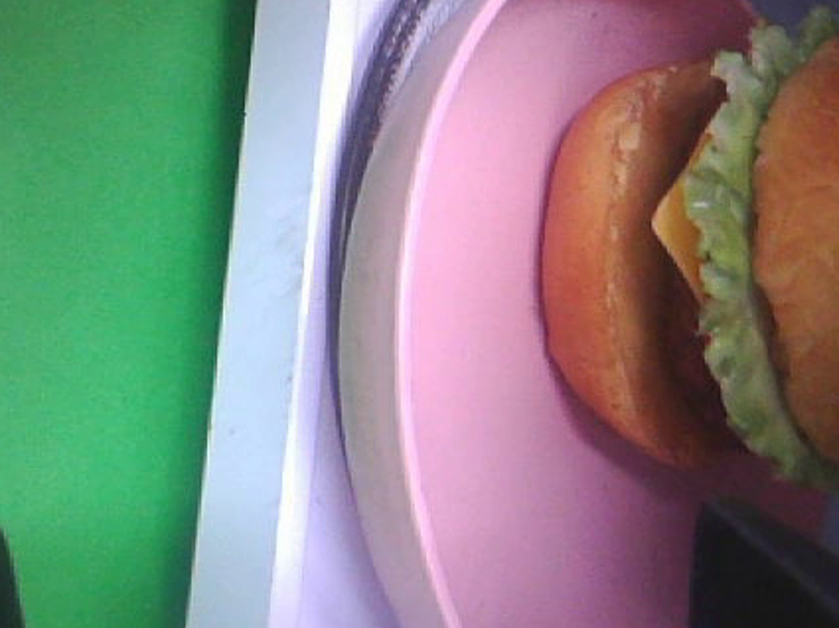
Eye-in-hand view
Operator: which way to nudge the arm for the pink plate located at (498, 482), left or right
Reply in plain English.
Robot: Relative to the end effector, the pink plate located at (498, 482) falls on the right.
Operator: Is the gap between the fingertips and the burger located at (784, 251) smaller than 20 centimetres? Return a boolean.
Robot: True
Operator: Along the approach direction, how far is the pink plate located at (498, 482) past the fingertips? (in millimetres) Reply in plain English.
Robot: Only counting the approach direction, the pink plate located at (498, 482) is forward of the fingertip plane by 111 millimetres.
